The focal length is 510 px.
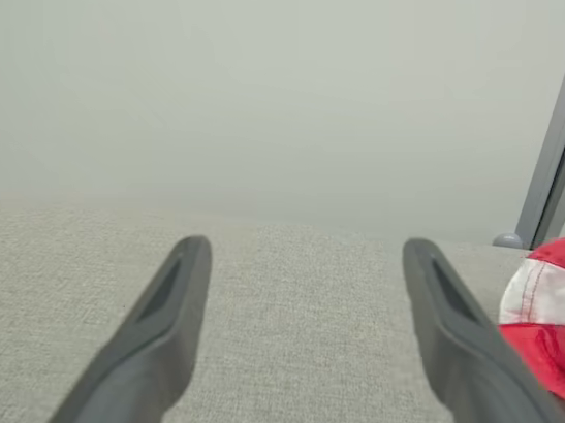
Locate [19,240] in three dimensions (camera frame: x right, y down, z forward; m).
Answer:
(-0.195, 0.023, 0.389)

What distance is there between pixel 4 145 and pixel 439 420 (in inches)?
29.66

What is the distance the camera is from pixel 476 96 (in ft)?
2.07

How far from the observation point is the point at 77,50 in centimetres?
69.4

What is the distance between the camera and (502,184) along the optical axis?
2.216 feet

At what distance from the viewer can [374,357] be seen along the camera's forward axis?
0.28 metres

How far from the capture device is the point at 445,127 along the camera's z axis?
2.149 ft

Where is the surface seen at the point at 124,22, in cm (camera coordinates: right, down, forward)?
(-20.1, -24.3, 66.7)

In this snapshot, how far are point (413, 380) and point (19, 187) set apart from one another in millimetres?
733

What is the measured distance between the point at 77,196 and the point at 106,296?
0.52 meters

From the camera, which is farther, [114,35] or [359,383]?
[114,35]

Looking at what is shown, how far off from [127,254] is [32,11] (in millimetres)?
476

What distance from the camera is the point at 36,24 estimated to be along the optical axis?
68.7cm

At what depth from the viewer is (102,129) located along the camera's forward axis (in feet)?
2.43

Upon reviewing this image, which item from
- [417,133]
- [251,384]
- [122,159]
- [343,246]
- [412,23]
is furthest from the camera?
[122,159]

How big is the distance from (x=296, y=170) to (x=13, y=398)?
20.32 inches

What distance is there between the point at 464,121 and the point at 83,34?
513 millimetres

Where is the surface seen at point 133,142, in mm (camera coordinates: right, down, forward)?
(-210, -96, 740)

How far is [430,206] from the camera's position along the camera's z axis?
2.315ft

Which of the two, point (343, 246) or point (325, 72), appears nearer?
point (343, 246)

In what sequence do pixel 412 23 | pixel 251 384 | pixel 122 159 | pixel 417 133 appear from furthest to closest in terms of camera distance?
1. pixel 122 159
2. pixel 417 133
3. pixel 412 23
4. pixel 251 384

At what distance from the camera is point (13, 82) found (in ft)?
2.40

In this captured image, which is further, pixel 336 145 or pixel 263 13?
pixel 336 145
